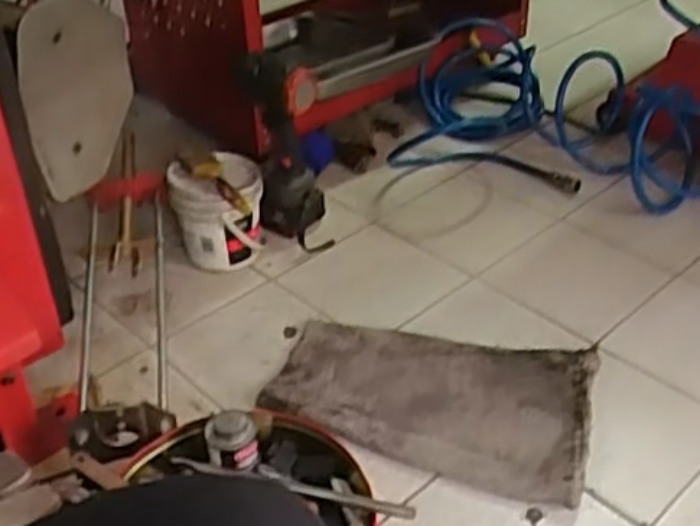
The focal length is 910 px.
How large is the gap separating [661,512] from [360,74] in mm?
822

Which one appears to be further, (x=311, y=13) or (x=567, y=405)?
(x=311, y=13)

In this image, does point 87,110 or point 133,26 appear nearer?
point 87,110

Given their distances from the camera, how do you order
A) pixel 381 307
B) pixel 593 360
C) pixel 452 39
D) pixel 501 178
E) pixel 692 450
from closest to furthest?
pixel 692 450 → pixel 593 360 → pixel 381 307 → pixel 501 178 → pixel 452 39

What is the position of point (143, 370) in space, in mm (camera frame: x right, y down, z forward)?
(-255, 133, 1124)

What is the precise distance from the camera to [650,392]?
1072mm

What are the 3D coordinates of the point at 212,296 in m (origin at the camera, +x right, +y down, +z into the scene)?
(-0.185, 0.046, 1.226)

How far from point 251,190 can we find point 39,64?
0.308 meters

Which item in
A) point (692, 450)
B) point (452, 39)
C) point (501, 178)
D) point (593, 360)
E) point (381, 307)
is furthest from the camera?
point (452, 39)

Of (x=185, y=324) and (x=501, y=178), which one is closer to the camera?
(x=185, y=324)

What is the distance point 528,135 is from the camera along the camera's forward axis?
1.584 meters

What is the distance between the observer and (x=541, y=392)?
1059 millimetres

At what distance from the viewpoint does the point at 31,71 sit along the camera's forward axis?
1032mm

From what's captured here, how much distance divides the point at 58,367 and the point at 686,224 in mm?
907

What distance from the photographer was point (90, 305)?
1211mm

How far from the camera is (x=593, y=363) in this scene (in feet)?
3.574

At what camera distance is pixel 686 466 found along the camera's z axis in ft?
3.195

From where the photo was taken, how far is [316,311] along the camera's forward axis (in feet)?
3.928

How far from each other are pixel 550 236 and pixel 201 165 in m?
0.514

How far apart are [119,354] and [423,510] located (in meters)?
0.439

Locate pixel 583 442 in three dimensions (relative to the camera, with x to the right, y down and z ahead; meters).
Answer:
(0.254, 0.196, 0.979)

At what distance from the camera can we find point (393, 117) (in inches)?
67.84

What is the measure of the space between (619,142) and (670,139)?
0.102 m
